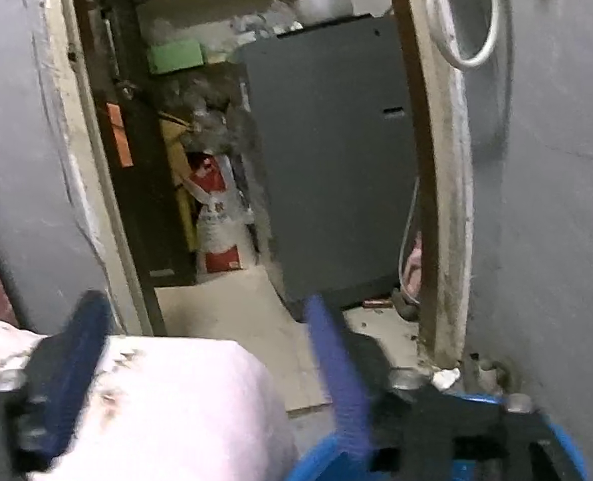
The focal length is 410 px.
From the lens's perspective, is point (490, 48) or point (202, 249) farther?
point (202, 249)

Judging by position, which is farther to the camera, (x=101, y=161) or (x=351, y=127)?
(x=351, y=127)

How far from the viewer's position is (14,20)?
1.764 ft

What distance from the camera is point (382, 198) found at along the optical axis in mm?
1195

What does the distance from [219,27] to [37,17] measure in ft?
4.66

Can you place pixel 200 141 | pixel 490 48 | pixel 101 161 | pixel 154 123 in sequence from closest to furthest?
pixel 490 48 → pixel 101 161 → pixel 154 123 → pixel 200 141

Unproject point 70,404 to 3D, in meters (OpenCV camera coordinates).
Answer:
(-0.046, 0.037, 0.073)

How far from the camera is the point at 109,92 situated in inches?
53.04

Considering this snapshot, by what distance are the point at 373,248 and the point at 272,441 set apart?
3.154 ft

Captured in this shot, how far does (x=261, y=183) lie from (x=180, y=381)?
3.124 ft

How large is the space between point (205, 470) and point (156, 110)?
1481 mm

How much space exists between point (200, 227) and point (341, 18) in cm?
100.0

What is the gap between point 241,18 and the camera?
181.3 centimetres

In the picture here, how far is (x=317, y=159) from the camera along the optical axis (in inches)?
43.79

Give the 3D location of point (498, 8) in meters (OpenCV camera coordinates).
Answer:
(0.392, -0.392, 0.588)

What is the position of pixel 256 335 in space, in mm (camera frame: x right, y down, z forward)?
(-120, 305, 1281)

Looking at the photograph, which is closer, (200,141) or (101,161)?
(101,161)

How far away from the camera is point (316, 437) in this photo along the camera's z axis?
0.87 metres

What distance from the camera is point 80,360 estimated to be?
0.09 m

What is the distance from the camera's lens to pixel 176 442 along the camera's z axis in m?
0.26

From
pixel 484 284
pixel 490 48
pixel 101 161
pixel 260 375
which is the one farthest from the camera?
pixel 484 284

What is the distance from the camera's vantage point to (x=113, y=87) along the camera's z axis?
134.6cm

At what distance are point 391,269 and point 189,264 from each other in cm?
84.6
